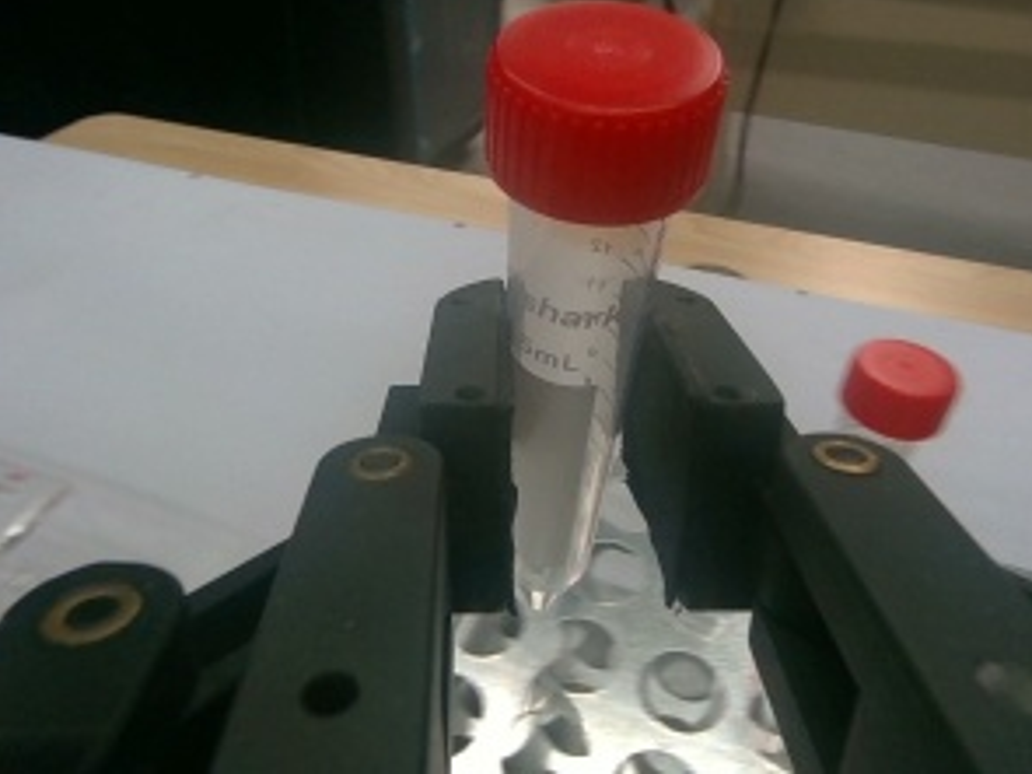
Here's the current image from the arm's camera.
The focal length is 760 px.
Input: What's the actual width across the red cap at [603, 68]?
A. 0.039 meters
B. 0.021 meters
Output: B
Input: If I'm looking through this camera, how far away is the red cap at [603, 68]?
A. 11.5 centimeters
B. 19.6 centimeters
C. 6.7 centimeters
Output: C
